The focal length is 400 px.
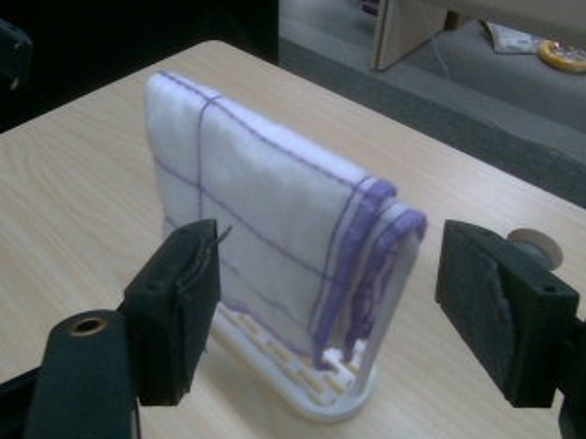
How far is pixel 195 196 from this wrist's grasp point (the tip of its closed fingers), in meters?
0.108

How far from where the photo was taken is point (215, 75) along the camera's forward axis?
0.568 meters

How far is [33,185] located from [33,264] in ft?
0.356

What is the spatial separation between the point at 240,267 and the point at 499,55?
210.0 cm

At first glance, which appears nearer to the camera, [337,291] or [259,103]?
[337,291]

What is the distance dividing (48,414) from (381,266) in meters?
0.121

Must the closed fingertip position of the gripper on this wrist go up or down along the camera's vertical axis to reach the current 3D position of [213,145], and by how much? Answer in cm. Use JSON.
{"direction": "up", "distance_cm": 3.9}

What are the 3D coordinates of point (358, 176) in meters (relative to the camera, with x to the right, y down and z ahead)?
(0.023, -0.015, 0.142)

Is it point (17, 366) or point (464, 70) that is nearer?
point (17, 366)

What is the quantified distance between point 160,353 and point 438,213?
0.372 metres

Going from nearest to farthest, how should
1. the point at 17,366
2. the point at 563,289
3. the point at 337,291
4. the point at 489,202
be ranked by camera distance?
1. the point at 563,289
2. the point at 337,291
3. the point at 17,366
4. the point at 489,202

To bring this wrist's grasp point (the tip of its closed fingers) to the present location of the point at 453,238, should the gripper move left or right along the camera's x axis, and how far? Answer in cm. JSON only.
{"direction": "right", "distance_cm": 3.0}

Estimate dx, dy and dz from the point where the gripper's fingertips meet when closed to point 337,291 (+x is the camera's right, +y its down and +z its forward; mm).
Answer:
(10, 24, 54)

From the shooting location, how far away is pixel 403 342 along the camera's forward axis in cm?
31.0

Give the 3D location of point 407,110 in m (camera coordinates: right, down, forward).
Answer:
(0.457, -0.435, 1.586)

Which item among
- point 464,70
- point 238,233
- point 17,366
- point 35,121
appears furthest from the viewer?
point 464,70

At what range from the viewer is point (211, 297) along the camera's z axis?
0.086 meters

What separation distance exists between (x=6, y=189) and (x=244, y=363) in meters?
0.323

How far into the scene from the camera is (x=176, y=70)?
57.9 centimetres

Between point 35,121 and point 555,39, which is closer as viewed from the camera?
point 35,121

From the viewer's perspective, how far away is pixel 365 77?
5.691ft

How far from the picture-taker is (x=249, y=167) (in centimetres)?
16.3

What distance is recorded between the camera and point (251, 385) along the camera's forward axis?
11.38 inches

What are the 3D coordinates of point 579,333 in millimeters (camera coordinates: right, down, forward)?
(49, 20, 68)

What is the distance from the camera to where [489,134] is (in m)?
1.492

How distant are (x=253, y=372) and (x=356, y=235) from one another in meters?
0.194

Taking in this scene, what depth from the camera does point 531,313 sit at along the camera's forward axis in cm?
6.9
